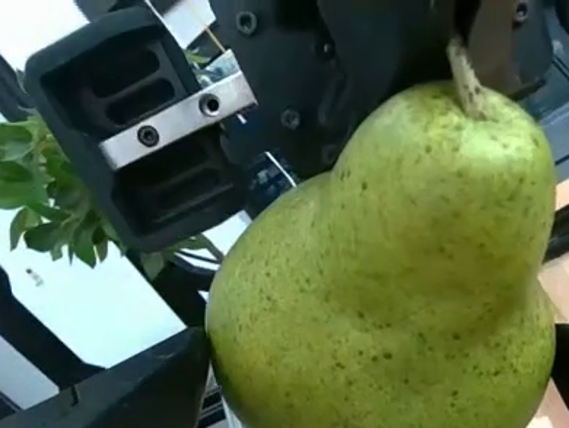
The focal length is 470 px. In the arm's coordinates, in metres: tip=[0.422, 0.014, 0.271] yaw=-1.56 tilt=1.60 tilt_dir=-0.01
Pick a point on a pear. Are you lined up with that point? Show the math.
Pear: at (393, 292)
Where the gripper would land if lowered vertically: (381, 342)
Error right in the image ≈ 0.011 m
Error up in the image ≈ -0.022 m, after correcting for the viewing angle (in raw pixels, the point is above the landing spot)
Image right, in the arm's axes = (cos(yaw), sin(yaw)) = (cos(-1.56), sin(-1.56)) = (0.011, -1.000)
Image up, in the arm's axes = (-sin(yaw), cos(yaw)) = (1.000, 0.011)
Move = error right × image right + error up × image up = 0.011 × (0.011, -1.000) + (-0.022) × (1.000, 0.011) = (-0.022, -0.011) m
Target = tip + move = (0.422, 0.014) + (-0.022, -0.011) = (0.400, 0.003) m
Distance to move = √((-0.022)² + (-0.011)²) = 0.025 m
Lined up (within 0.02 m)? 0.025 ≥ 0.02, so no
